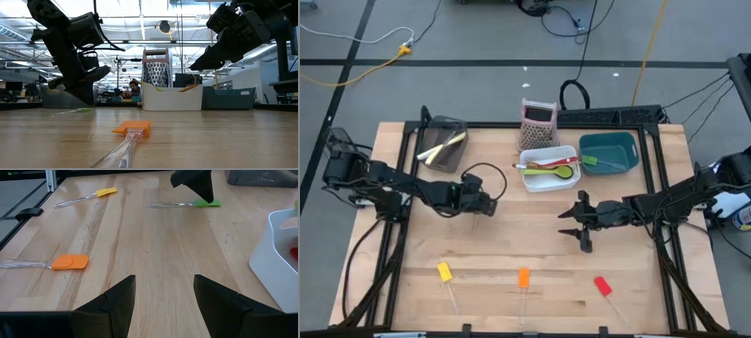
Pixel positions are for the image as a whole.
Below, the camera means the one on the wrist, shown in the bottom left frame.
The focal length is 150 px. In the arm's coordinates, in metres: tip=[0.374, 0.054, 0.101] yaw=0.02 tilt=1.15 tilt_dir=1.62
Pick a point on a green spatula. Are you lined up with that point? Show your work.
Green spatula: at (187, 204)
Where the gripper would land if lowered straight down: (165, 331)
Error right in the picture ≈ 0.074 m
Error up in the picture ≈ 0.288 m
Picture right, in the arm's axes = (cos(yaw), sin(yaw)) = (cos(0.02), sin(0.02)) = (1.000, 0.020)
Picture up, in the arm's axes = (-sin(yaw), cos(yaw)) = (-0.020, 1.000)
Move = error right × picture right + error up × picture up = 0.074 × (1.000, 0.020) + 0.288 × (-0.020, 1.000) = (0.068, 0.289) m
Goal = tip + move = (0.374, 0.054) + (0.068, 0.289) = (0.442, 0.343) m
Length of the move = √(0.068² + 0.289²) = 0.297 m
Lined up (within 0.02 m)? 0.297 ≥ 0.02, so no
